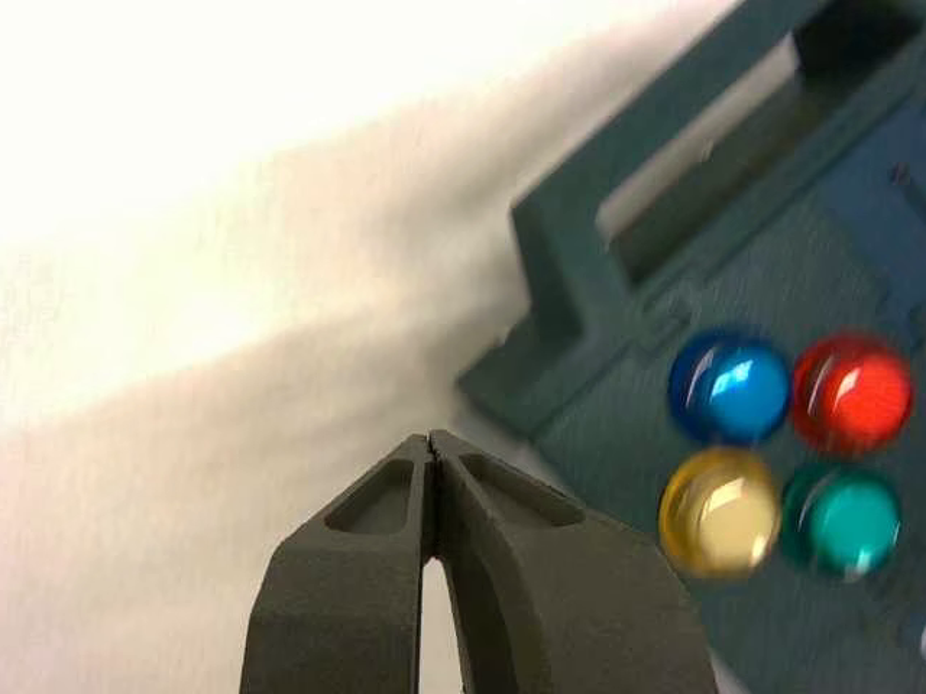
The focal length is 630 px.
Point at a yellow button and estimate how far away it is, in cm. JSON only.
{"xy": [719, 513], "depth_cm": 16.4}
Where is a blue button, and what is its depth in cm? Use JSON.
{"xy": [732, 372], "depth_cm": 16.3}
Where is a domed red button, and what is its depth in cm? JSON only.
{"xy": [851, 375], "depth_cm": 16.1}
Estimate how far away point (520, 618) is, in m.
0.075
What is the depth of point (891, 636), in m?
0.176
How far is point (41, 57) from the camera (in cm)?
21.8
